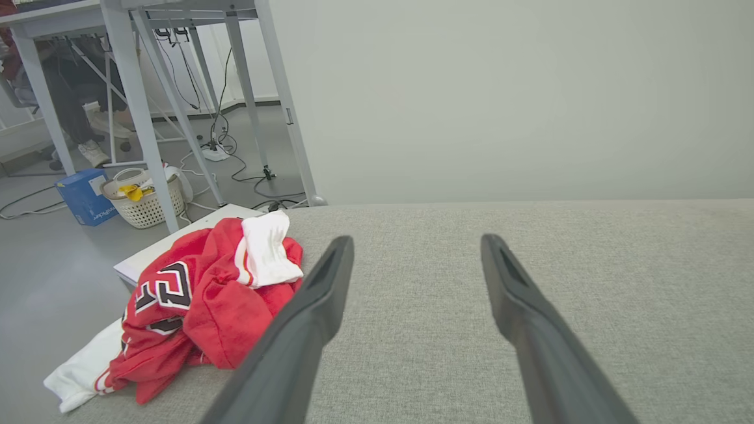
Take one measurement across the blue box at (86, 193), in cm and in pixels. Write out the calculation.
True span: about 19.2 cm
Opposite edges: (77, 172), (100, 223)
Span in the image = sqrt((100 - 77)^2 + (223 - 172)^2) = 56 px
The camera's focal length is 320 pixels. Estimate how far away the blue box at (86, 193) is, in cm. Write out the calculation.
Depth = focal length * true span / span in the image = 320 * 19.2 / 56 = 109.7 cm
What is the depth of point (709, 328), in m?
0.231
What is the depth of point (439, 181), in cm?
65.1
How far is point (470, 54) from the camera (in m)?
0.519
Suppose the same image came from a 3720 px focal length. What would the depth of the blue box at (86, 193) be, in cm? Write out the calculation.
Depth = focal length * true span / span in the image = 3720 * 19.2 / 56 = 1275.4 cm
